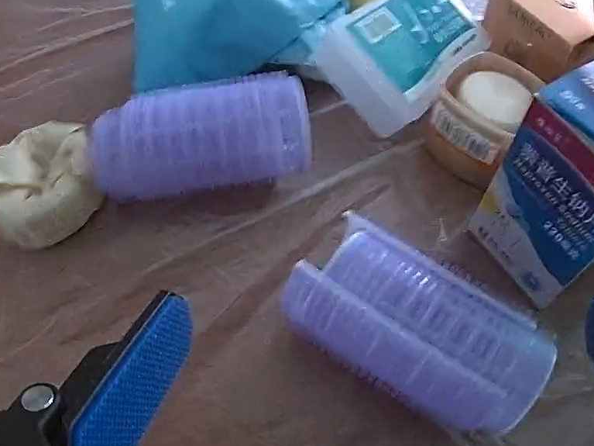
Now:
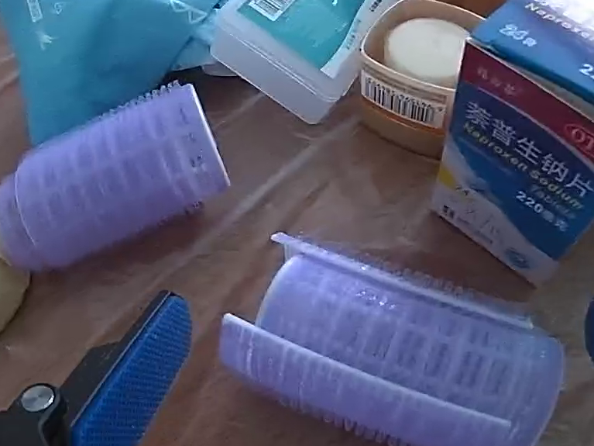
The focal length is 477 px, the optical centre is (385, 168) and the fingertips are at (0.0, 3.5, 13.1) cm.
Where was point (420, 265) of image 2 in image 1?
[455, 264]
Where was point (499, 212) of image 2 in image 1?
[525, 237]
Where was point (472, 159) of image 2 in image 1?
[515, 189]
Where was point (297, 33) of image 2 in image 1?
[390, 59]
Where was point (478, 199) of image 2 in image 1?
[511, 224]
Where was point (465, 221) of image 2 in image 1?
[495, 242]
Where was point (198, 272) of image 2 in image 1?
[264, 232]
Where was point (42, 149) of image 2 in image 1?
[153, 95]
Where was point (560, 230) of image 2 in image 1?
[571, 259]
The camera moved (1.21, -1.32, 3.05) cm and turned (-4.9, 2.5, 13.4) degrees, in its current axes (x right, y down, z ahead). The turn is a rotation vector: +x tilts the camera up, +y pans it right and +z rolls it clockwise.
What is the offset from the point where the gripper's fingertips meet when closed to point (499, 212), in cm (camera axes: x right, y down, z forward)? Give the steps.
Same point in image 1: (525, 237)
Lens distortion: small
Without the rotation = (525, 237) rotated by (4.9, -2.5, -13.4) degrees = (509, 164)
Shift in y = 164 - 212 = -48 px
Pixels from centre = 164 - 168 = -4 px
Depth = (focal length × move down - pixels from centre × move ahead) / shift = (477 × (-1.32) - (-4) × 3.05) / (-48) = (-629.64 - (-12.2)) / (-48) = -617.44 / (-48) = 12.9 cm
Right of the camera = (x - centre x) × depth / focal length = (499 - 385) × 12.9 / 477 = 3.1 cm
Down from the camera = (y - centre y) × depth / focal length = (212 - 168) × 12.9 / 477 = 1.2 cm
From the fingertips = (right, down, depth) - fingertips = (3.1, 1.2, 12.9) - (0.0, 3.5, 13.1) = (3.1, -2.3, -0.2) cm
Between the fingers? no
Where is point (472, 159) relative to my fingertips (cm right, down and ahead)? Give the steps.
Same point in image 1: (515, 189)
Lens distortion: small
Without the rotation = (515, 189) rotated by (4.9, -2.5, -13.4) degrees = (490, 120)
Shift in y = 120 - 159 = -39 px
Pixels from centre = 120 - 168 = -48 px
Depth = (focal length × move down - pixels from centre × move ahead) / shift = (477 × (-1.32) - (-48) × 3.05) / (-39) = (-629.64 - (-146.4)) / (-39) = -483.24 / (-39) = 12.4 cm
Right of the camera = (x - centre x) × depth / focal length = (472 - 385) × 12.4 / 477 = 2.3 cm
Down from the camera = (y - centre y) × depth / focal length = (159 - 168) × 12.4 / 477 = -0.2 cm
From the fingertips = (right, down, depth) - fingertips = (2.3, -0.2, 12.4) - (0.0, 3.5, 13.1) = (2.3, -3.7, -0.7) cm
Between the fingers? no
